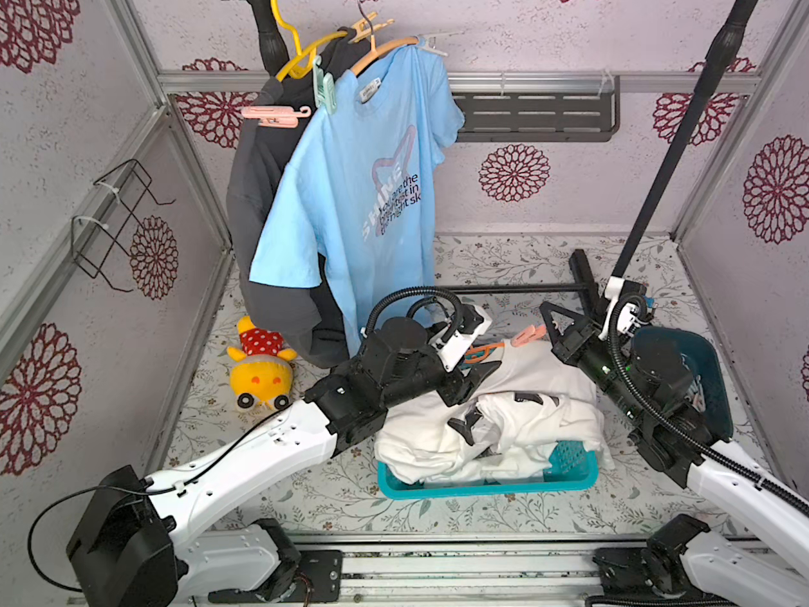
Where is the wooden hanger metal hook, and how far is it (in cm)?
(376, 52), 58.7 cm
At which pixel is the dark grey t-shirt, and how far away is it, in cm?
(305, 328), 73.3 cm
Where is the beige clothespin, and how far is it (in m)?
(361, 29), 0.692 m
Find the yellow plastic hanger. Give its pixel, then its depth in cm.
(304, 61), 62.1 cm
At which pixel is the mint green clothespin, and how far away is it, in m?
(324, 82), 0.498 m
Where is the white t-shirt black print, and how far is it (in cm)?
(536, 398), 79.7 cm
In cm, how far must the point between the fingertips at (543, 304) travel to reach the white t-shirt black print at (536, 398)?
17.1
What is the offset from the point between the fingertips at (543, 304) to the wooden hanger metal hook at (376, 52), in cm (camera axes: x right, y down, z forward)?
-23.9, -31.5, -14.8
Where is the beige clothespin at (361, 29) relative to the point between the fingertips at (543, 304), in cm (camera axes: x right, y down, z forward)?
-27.3, -39.9, -4.2
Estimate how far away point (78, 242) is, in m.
0.719
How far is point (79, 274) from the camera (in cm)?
70.8
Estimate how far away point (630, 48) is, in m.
0.919
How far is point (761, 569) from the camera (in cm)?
56.1
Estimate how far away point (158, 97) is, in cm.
94.6
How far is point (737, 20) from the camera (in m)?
0.577
